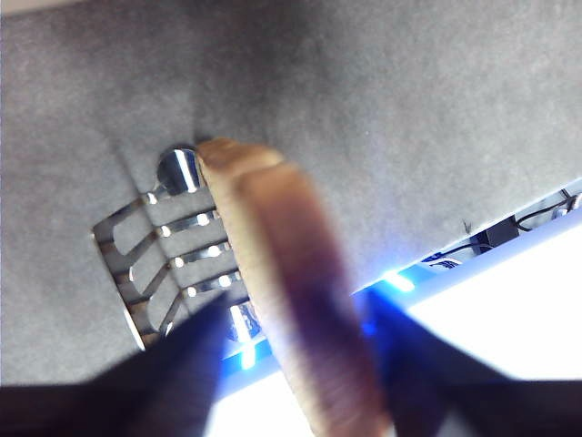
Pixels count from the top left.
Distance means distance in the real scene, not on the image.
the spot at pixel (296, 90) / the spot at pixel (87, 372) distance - 19.5 cm.
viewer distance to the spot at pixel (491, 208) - 26.0 cm.
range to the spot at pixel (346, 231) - 24.5 cm.
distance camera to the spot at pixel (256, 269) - 11.9 cm.
